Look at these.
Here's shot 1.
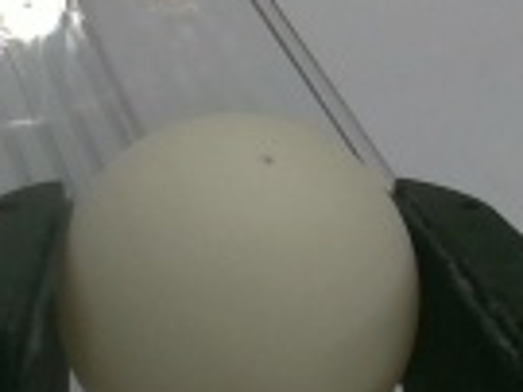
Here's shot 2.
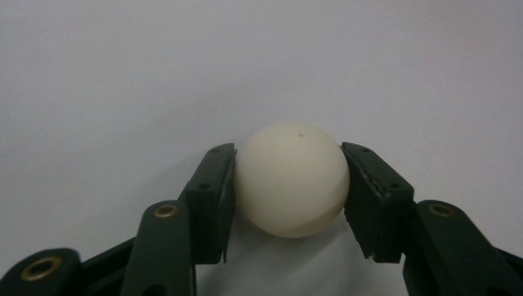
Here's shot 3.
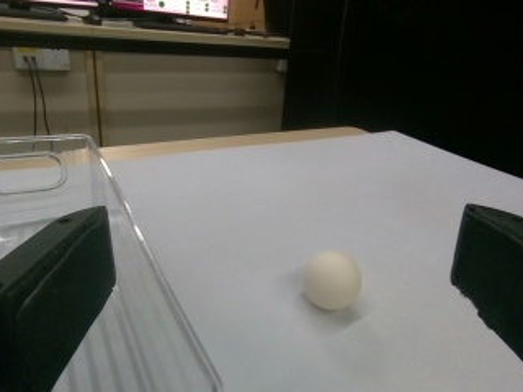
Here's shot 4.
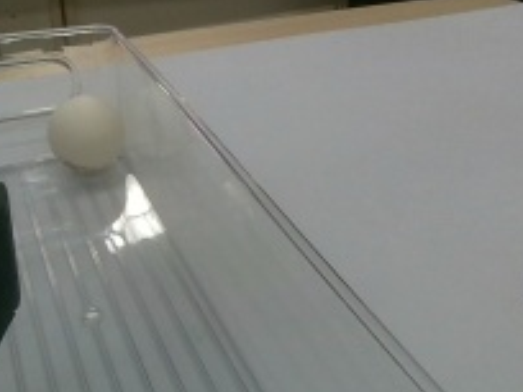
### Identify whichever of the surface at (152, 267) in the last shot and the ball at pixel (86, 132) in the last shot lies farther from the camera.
the ball at pixel (86, 132) in the last shot

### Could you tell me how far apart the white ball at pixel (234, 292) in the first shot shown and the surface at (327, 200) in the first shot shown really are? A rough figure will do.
1 cm

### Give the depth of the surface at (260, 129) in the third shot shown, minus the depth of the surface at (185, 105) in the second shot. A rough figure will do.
173 cm

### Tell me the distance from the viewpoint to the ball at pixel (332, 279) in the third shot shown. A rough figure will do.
23 cm

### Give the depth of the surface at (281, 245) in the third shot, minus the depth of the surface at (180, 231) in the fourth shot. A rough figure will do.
4 cm

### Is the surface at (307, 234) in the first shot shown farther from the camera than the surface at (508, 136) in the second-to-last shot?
no

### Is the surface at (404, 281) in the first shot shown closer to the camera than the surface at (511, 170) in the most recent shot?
yes

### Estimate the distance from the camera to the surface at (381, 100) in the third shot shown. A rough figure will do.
124 cm

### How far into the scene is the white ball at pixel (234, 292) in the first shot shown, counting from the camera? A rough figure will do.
7 cm

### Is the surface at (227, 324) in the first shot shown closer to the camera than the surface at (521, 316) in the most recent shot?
yes

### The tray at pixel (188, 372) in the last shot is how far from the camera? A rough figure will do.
20 cm

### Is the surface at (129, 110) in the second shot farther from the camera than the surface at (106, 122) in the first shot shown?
no

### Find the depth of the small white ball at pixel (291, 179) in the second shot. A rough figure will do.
7 cm

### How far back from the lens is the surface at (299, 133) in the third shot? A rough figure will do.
67 cm

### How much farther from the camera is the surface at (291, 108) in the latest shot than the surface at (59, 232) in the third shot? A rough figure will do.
31 cm

